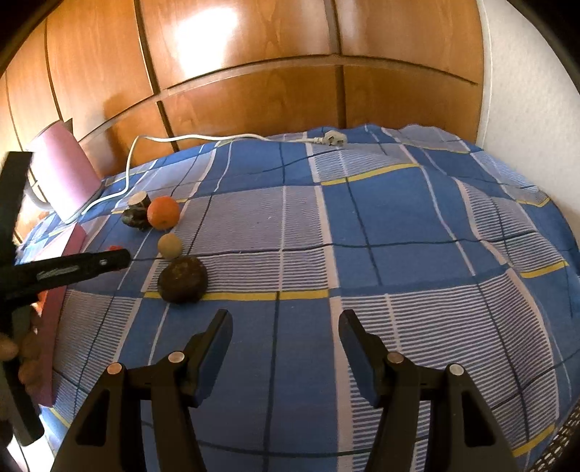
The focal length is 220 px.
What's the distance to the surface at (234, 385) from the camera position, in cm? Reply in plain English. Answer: I'd estimate 11.6 cm.
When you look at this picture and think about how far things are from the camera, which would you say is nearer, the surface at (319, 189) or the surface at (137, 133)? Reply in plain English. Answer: It's the surface at (319, 189).
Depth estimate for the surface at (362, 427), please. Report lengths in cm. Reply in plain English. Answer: I'd say 8.7 cm.
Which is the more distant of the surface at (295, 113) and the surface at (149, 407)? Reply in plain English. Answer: It would be the surface at (295, 113).
